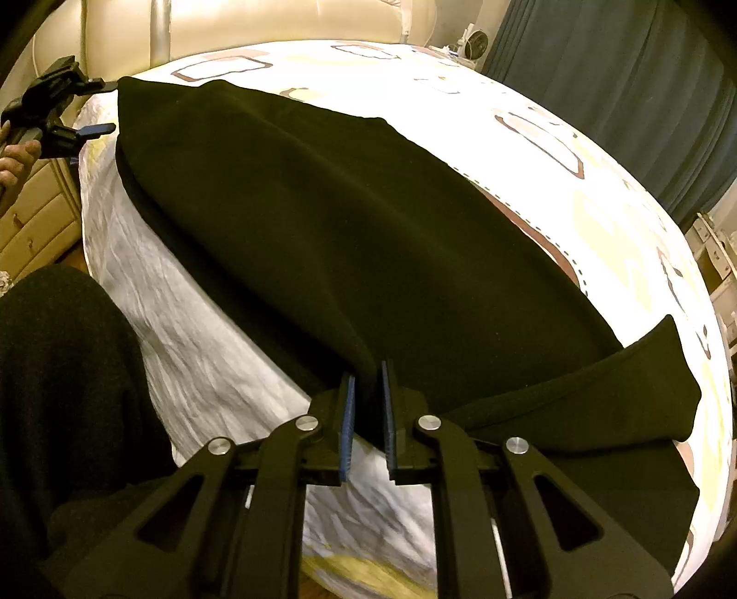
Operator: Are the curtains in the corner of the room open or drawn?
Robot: The part of the curtain you can see is drawn, hanging in long folds.
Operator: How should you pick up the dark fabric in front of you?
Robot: Pinch it gently by an edge or corner and lift slowly, taking care not to catch the bed cover underneath.
Operator: Given the spot at pixel (243, 123) and the spot at pixel (205, 226), return the one closer to the camera.
Robot: The spot at pixel (205, 226) sits closer.
Operator: Which lies at a shorter distance from the camera: the bed located at (193, 349) or the spot at pixel (395, 479)?
Robot: the spot at pixel (395, 479)
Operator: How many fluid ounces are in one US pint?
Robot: There are 16 US fluid ounces in one US pint.
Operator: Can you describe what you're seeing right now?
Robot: You're looking at a dark piece of clothing or cloth laid across a bed with a patterned white cover, with your gripper jaws in front of it and a hand holding another gripper at the left.
Operator: I'd like the distance from the camera to the spot at pixel (538, 496).
Robot: The depth is 4.2 centimeters.
